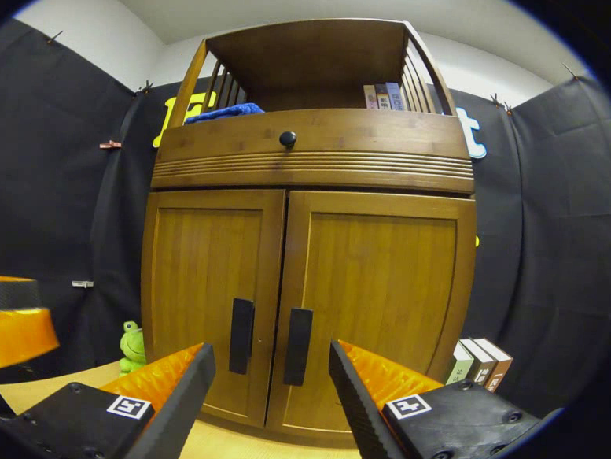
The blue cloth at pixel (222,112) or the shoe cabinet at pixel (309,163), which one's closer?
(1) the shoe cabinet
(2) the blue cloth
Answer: (1)
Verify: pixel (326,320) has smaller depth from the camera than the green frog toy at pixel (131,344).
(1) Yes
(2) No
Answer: (1)
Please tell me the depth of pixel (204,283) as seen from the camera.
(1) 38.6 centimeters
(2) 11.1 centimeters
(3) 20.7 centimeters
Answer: (1)
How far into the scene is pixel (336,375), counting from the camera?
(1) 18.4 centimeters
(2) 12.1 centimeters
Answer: (2)
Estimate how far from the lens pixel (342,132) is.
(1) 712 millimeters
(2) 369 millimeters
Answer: (2)
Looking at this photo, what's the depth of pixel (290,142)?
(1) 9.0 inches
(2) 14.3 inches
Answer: (2)
